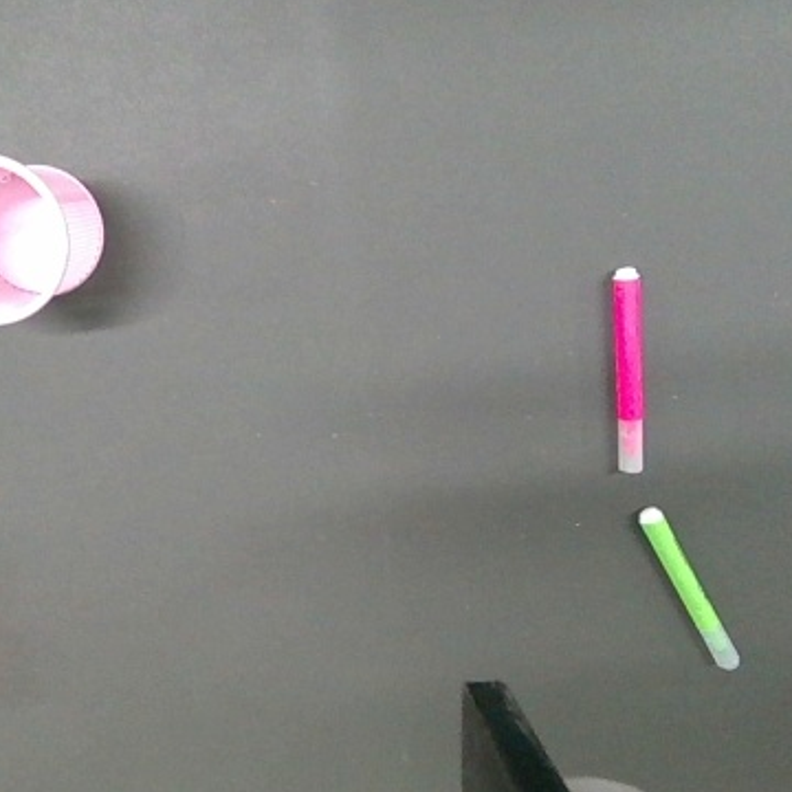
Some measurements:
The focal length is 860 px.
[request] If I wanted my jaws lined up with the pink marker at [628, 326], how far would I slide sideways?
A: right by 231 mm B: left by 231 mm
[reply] A: right by 231 mm
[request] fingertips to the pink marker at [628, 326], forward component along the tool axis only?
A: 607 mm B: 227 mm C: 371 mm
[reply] C: 371 mm
